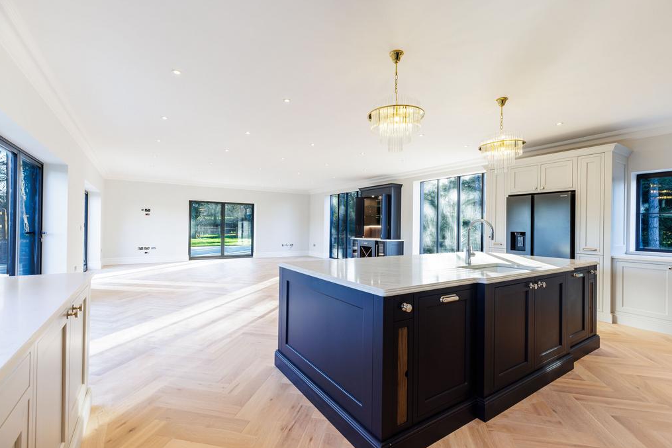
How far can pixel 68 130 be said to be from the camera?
432cm

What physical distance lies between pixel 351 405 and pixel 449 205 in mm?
6212

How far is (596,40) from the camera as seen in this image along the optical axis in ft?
7.54

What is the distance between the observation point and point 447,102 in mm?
3499

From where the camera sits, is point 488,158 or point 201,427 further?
point 488,158

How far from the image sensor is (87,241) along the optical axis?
8058mm

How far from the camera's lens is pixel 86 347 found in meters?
1.87

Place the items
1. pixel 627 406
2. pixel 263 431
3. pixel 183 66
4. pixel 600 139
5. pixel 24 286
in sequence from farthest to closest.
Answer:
pixel 600 139 > pixel 183 66 > pixel 627 406 > pixel 263 431 > pixel 24 286

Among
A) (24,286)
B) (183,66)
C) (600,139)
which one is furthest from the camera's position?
(600,139)

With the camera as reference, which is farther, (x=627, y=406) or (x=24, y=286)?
(x=627, y=406)

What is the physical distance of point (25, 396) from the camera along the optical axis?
96cm

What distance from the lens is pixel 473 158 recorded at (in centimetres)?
625

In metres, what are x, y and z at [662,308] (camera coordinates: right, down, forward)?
(4.06, 1.05, 3.90)

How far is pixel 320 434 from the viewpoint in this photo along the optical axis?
187 cm

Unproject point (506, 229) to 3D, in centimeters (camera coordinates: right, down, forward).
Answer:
(280, 9, 516)

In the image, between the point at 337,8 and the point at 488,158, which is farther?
the point at 488,158

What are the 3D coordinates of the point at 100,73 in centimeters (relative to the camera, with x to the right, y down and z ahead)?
(-220, -141, 293)

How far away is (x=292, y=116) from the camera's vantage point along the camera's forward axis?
402 cm

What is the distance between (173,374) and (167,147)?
14.6 ft

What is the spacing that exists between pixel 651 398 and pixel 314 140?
15.5 feet

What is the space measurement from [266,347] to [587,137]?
17.3ft

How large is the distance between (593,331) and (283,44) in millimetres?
4070

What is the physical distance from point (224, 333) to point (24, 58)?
307 cm
